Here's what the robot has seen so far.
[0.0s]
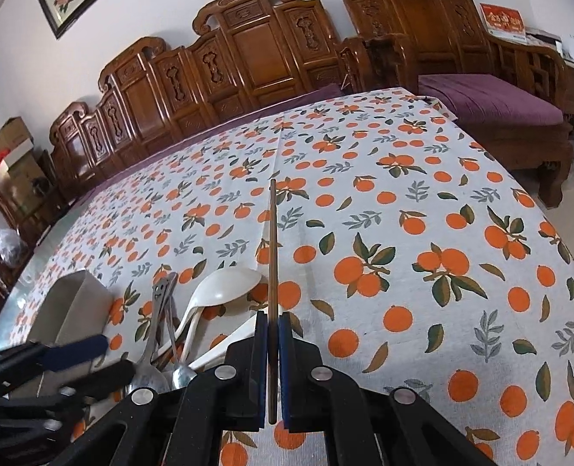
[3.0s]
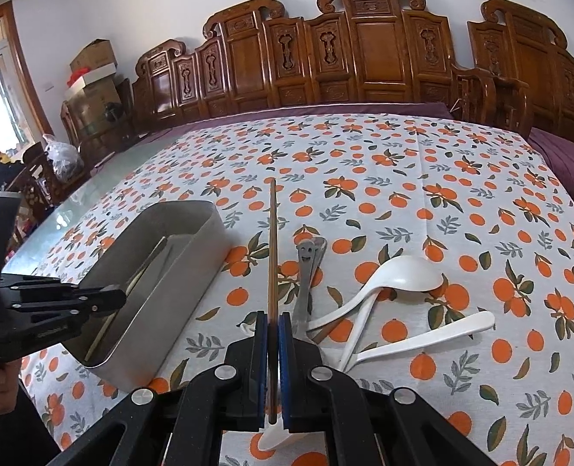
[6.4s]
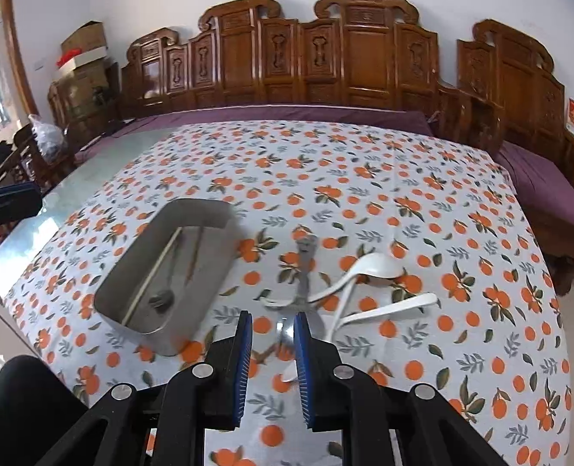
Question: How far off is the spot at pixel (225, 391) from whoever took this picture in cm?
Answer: approximately 6.8 cm

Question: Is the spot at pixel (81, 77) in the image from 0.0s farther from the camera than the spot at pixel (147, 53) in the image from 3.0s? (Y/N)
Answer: N

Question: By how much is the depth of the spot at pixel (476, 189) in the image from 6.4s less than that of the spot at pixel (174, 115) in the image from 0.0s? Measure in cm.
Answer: 78.8 cm

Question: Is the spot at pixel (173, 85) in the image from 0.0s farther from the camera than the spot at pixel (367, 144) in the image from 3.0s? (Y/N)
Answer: Y

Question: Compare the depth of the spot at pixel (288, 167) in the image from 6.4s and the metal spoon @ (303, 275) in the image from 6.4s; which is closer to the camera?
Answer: the metal spoon @ (303, 275) in the image from 6.4s

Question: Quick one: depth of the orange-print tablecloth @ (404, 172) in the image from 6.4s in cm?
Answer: approximately 48.6 cm

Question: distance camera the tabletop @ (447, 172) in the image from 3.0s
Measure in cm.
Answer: approximately 34.0 cm

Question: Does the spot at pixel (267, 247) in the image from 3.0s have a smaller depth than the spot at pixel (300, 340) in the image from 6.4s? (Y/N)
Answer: N

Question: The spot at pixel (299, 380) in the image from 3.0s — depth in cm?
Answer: approximately 7.5 cm

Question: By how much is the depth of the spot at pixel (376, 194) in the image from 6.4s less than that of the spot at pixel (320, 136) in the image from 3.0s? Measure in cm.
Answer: 8.5 cm

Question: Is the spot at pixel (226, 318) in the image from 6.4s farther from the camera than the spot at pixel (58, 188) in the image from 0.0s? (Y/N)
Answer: N

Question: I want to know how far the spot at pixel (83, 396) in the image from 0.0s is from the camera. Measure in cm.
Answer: approximately 8.8 cm

